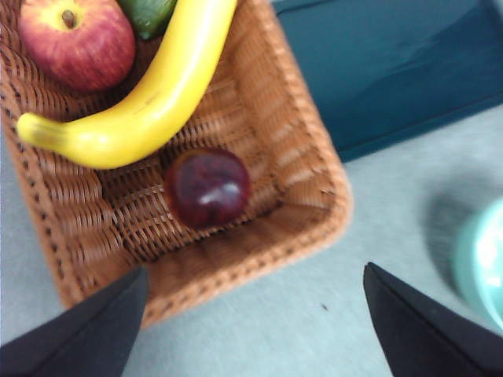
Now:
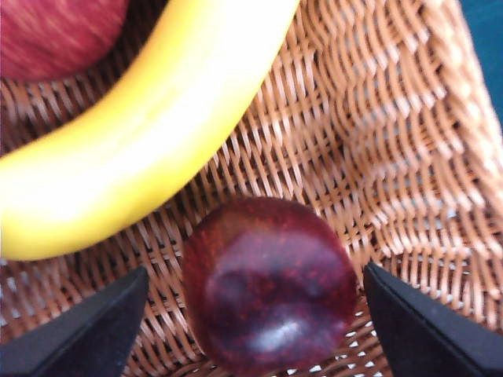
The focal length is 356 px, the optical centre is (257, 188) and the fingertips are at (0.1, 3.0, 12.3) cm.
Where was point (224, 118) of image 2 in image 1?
[188, 100]
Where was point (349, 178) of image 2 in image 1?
[259, 149]
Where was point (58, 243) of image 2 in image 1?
[106, 159]
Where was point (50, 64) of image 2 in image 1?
[100, 81]
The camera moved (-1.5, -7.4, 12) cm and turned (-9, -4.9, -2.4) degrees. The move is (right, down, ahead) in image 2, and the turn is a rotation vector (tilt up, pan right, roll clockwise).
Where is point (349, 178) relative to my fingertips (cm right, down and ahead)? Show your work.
Match in image 1: (259, 149)
Lens distortion: small
Corrected for the turn = (259, 149) rotated by (9, 4.9, 2.4) degrees = (293, 91)
Disparity in y = 91 - 178 = -87 px
Pixels from centre = 91 - 188 = -97 px
Depth = (focal length · move down - pixels from centre · move ahead) / disparity = (356 · (-7.4) - (-97) · 12) / (-87) = (-2634.4 - (-1164)) / (-87) = -1470.4 / (-87) = 16.9 cm
Right of the camera = (x - centre x) · depth / focal length = (349 - 257) · 16.9 / 356 = 4.4 cm
Down from the camera = (y - centre y) · depth / focal length = (178 - 188) · 16.9 / 356 = -0.5 cm
From the fingertips = (right, down, depth) - fingertips = (4.4, -0.5, 16.9) - (0.1, 3.0, 12.3) = (4.3, -3.5, 4.6) cm
Would closing now pinch that exact spot? no
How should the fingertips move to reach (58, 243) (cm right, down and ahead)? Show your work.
Match in image 1: (106, 159)
Lens distortion: small
Corrected for the turn = (106, 159) rotated by (9, 4.9, 2.4) degrees = (140, 98)
Disparity in y = 98 - 243 = -145 px
Pixels from centre = 98 - 188 = -90 px
Depth = (focal length · move down - pixels from centre · move ahead) / disparity = (356 · (-7.4) - (-90) · 12) / (-145) = (-2634.4 - (-1080)) / (-145) = -1554.4 / (-145) = 10.7 cm
Right of the camera = (x - centre x) · depth / focal length = (58 - 257) · 10.7 / 356 = -6.0 cm
Down from the camera = (y - centre y) · depth / focal length = (243 - 188) · 10.7 / 356 = 1.7 cm
From the fingertips = (right, down, depth) - fingertips = (-6.0, 1.7, 10.7) - (0.1, 3.0, 12.3) = (-6.1, -1.3, -1.6) cm
Would closing now pinch that exact spot? no
